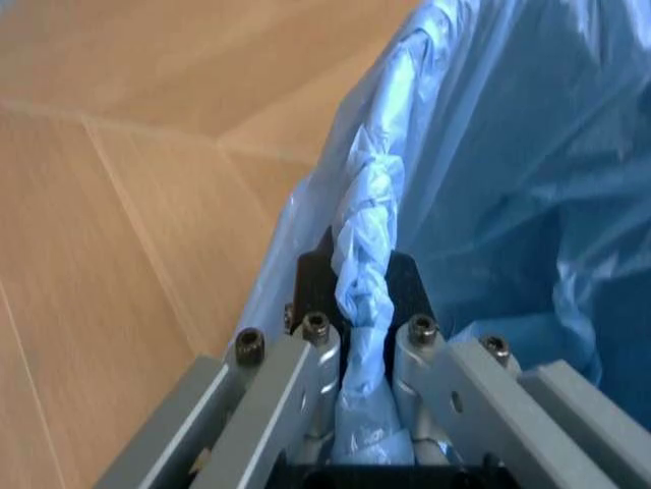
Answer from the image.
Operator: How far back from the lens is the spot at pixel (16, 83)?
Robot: 42.7 centimetres.
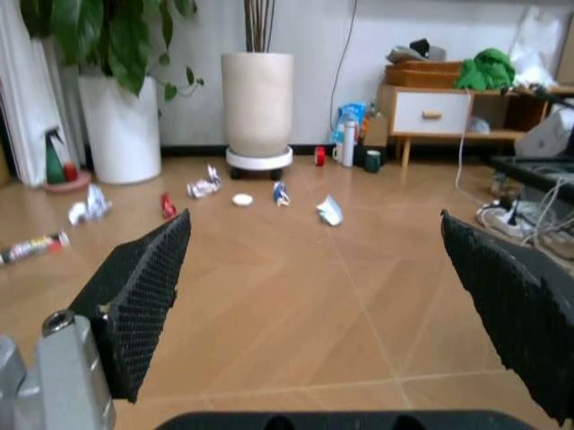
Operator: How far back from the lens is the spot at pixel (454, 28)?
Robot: 198.4 centimetres.
